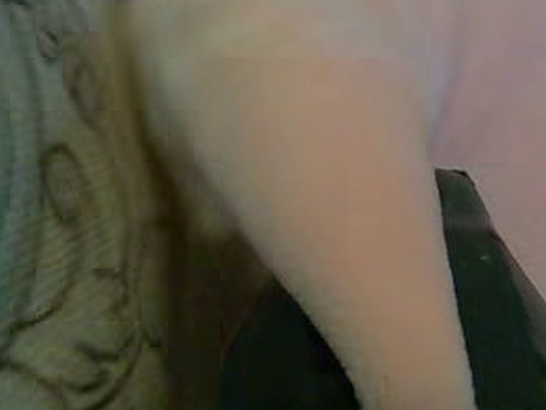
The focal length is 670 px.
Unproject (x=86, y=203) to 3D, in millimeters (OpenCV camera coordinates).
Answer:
(-24, 0, 89)

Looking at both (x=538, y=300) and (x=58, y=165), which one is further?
(x=58, y=165)

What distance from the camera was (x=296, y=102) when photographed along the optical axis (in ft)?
0.238

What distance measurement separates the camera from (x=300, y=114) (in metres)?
0.071

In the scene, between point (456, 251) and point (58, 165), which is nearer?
point (456, 251)

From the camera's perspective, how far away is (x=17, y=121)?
81 mm

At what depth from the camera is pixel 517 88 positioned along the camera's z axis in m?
0.104

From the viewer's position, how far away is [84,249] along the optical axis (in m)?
0.089

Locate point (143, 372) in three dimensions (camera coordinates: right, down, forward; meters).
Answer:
(-0.018, 0.023, 0.099)

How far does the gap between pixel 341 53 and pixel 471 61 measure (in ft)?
0.116

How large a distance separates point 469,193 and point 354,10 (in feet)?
0.114

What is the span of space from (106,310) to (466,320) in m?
0.049

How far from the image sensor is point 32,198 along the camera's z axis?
8.2 cm

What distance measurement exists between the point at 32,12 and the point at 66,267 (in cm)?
3.4

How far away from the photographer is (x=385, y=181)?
65 mm

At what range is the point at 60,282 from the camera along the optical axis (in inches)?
3.32

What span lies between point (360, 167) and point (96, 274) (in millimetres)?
41

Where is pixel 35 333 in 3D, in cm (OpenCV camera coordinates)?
(-2.7, 1.4, 8.1)

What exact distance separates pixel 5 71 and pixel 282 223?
0.129 ft

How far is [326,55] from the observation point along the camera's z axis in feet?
0.253
